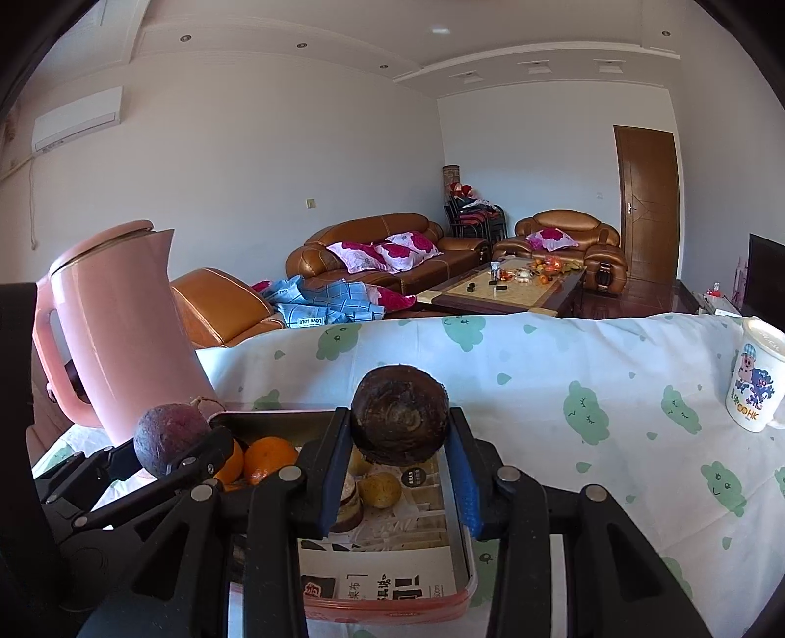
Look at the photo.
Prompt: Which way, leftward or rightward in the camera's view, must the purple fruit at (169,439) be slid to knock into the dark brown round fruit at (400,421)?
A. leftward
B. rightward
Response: B. rightward

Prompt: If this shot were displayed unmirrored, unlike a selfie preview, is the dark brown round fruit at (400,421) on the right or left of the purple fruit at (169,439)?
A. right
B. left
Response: A. right

